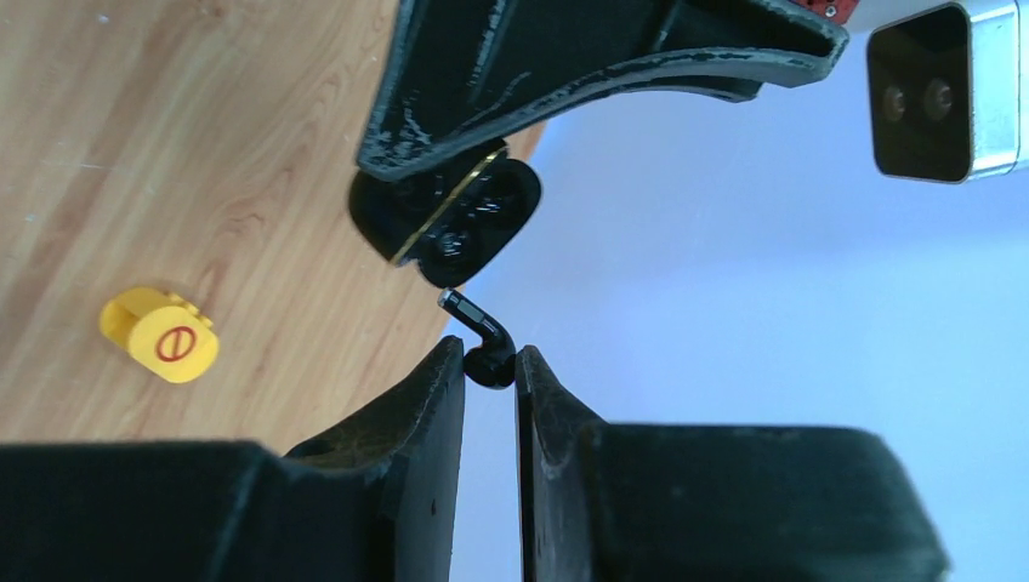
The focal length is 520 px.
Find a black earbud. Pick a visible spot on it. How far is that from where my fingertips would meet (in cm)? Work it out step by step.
Where the fingertips would meet: at (488, 351), depth ≈ 14.9 cm
Black earbud: at (487, 358), depth ≈ 13.8 cm
Forward = object depth − fingertip depth = 13.8 − 14.9 = -1.1 cm
Right of the fingertips ≈ 0.0 cm
Down from the fingertips ≈ 0.1 cm
Total distance = √(forward² + right² + down²) = √((-1.1)² + 0.0² + 0.1²) = 1.1 cm
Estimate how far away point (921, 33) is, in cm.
13.2
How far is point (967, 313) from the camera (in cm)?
52.4
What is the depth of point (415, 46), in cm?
13.9
